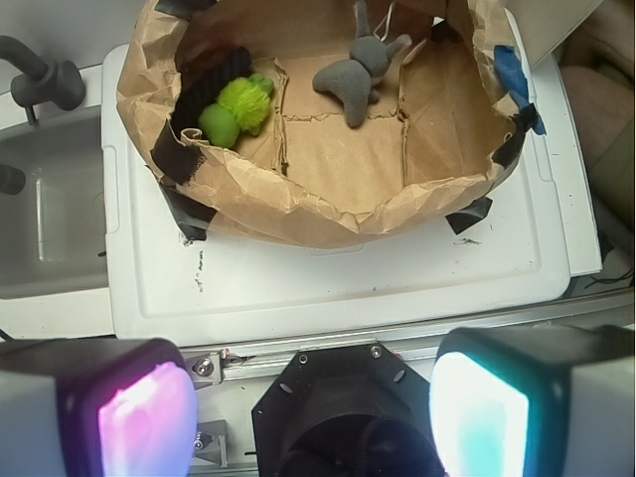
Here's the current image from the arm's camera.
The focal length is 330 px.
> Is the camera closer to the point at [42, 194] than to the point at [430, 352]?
no
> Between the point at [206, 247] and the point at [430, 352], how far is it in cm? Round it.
22 centimetres
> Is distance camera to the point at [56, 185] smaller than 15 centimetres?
no
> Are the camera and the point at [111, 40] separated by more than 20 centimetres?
yes
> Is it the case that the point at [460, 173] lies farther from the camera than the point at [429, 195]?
yes
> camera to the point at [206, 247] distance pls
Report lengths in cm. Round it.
29 centimetres
